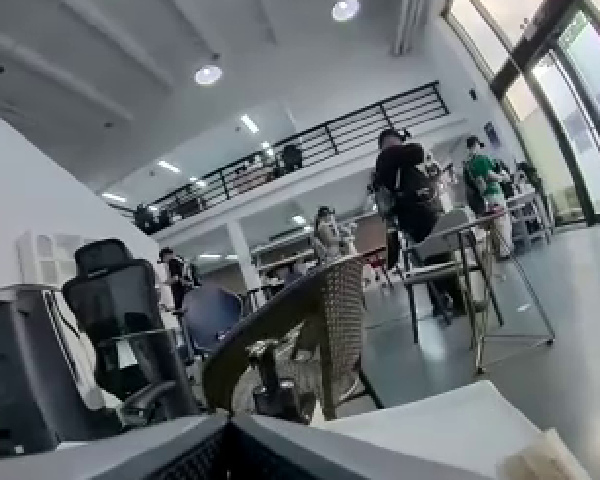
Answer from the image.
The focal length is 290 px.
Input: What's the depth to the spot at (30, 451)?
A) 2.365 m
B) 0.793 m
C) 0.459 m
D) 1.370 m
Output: B) 0.793 m
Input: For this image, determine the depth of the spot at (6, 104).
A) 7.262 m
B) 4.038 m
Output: B) 4.038 m
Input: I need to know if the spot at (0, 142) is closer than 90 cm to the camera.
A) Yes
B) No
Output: B) No
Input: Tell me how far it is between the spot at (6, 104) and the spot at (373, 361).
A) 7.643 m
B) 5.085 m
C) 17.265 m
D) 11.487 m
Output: A) 7.643 m
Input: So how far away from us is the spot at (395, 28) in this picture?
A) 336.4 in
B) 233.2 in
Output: B) 233.2 in
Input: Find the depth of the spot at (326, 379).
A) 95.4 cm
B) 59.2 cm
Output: B) 59.2 cm
